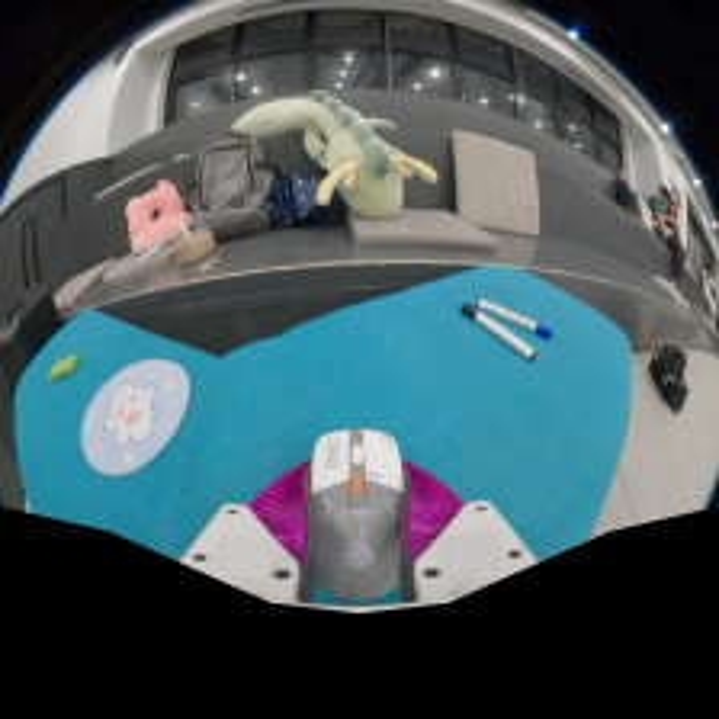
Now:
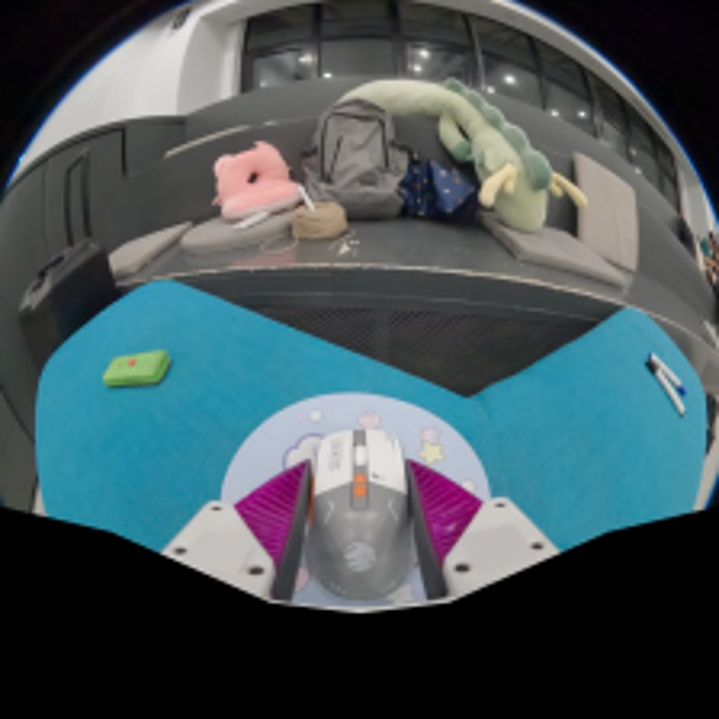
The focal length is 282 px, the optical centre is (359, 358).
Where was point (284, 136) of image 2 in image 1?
[183, 171]
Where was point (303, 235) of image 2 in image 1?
[180, 261]
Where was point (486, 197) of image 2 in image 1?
[322, 196]
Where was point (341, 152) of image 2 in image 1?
[215, 182]
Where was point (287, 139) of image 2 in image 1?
[184, 174]
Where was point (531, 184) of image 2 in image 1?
[374, 173]
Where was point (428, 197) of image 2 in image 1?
[291, 206]
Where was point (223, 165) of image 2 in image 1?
[132, 207]
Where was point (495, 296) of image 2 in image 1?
[318, 282]
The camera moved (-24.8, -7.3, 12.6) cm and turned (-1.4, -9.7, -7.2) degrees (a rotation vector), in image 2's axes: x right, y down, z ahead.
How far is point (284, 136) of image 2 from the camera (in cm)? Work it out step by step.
Match in image 1: (183, 171)
Lens distortion: too large to triangulate
Estimated depth ≈ 77.2 cm
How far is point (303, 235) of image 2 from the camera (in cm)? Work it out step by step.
Match in image 1: (180, 261)
Lens distortion: too large to triangulate
Estimated depth ≈ 67.2 cm
